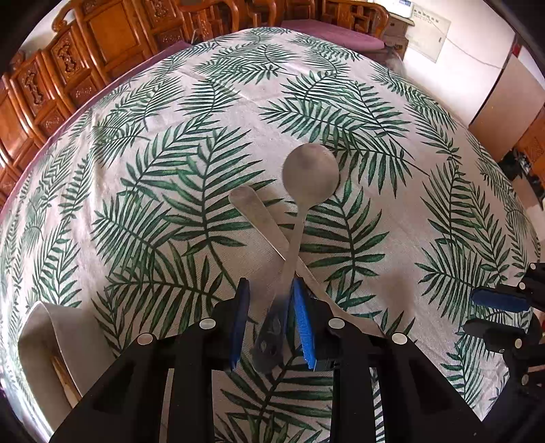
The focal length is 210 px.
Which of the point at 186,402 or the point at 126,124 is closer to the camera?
the point at 186,402

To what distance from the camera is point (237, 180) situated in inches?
6.35

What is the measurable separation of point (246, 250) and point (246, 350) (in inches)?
2.62

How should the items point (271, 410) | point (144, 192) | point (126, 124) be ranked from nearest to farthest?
point (271, 410) < point (144, 192) < point (126, 124)

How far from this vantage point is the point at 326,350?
0.066m

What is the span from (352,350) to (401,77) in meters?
0.432

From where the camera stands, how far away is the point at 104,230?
0.149 m

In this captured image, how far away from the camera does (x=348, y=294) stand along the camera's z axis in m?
0.127

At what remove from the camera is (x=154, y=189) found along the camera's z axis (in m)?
0.161

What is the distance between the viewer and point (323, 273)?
13.3cm

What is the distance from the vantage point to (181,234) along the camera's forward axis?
146 mm

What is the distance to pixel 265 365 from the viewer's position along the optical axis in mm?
112

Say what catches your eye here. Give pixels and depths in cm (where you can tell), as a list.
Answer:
- pale tray [37,327]
- fork handle [258,218]: 14.7 cm
- metal spoon [310,170]: 14.9 cm

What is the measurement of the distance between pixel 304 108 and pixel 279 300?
19.0 cm

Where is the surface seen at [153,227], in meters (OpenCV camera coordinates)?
(-0.095, -0.004, 0.149)

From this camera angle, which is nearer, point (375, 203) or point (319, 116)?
point (375, 203)

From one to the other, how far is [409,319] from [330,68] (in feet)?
1.114

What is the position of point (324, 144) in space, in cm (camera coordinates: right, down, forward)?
(4.7, -7.9, 17.4)
